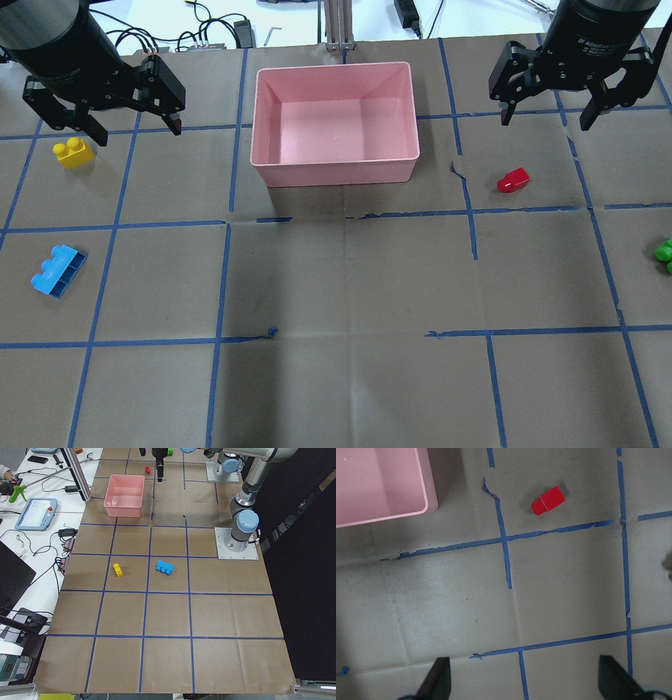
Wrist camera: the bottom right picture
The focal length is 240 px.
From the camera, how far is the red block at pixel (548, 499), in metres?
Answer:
Looks like 0.437 metres.
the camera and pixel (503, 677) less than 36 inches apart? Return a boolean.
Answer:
True
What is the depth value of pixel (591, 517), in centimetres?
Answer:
47.6 centimetres.
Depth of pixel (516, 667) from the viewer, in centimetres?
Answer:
53.9 centimetres from the camera.
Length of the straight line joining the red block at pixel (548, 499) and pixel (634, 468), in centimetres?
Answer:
Somewhere around 17.9 centimetres.
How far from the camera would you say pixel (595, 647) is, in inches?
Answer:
20.9 inches.
